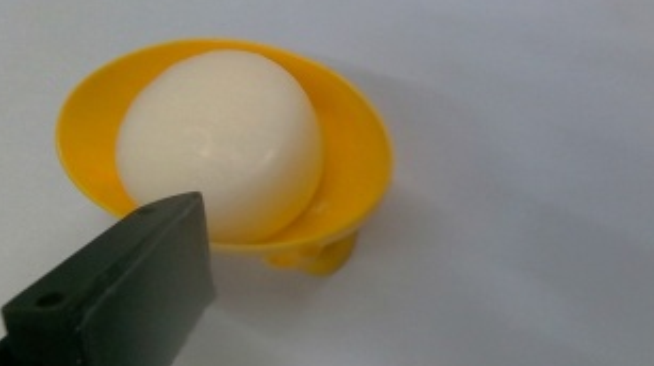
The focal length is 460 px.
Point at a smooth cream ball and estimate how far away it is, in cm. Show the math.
Position in the image: (220, 128)
Endpoints: (136, 98), (316, 186)
Span in pixels = √((316 - 136)² + (186 - 98)²) = 200 px
Actual span ≈ 6.7 cm
Depth = focal length × actual span / span in pixels = 460 × 6.7 / 200 = 15.4 cm
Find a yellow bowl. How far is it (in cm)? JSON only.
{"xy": [314, 237], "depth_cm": 13.7}
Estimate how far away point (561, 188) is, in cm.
18.6
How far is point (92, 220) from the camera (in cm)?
21.3
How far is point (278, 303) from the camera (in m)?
0.18
